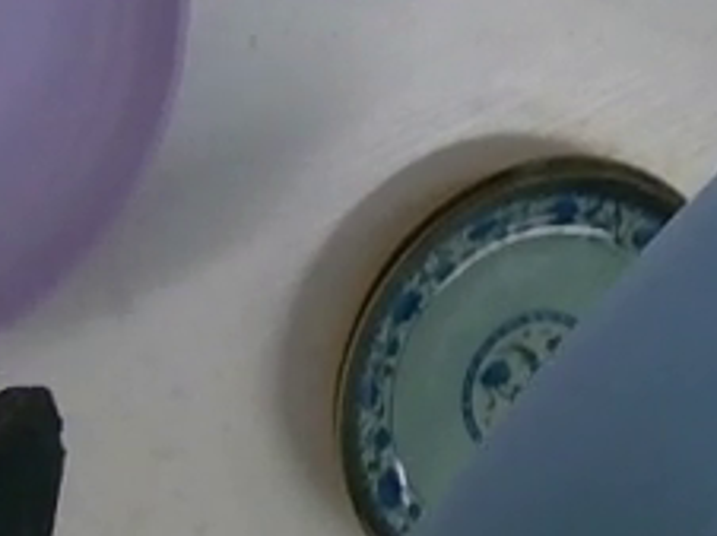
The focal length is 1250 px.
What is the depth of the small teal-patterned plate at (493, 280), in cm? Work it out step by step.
Real size ≈ 12.5 cm
Edges: (344, 467), (594, 159)
Size in pixels = √((594 − 344)² + (467 − 159)²) = 397 px
Distance = focal length × real size / size in pixels = 1250 × 12.5 / 397 = 39.4 cm
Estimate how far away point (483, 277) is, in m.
0.393
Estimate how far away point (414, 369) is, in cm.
39.2
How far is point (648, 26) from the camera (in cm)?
40.3
